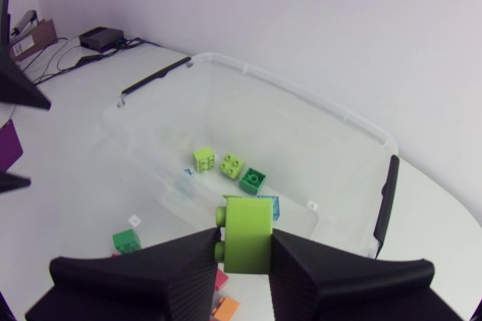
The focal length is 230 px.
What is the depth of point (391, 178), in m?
0.181
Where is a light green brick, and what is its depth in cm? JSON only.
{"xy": [250, 232], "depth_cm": 8.5}
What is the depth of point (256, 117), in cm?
31.5
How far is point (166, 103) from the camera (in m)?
0.276
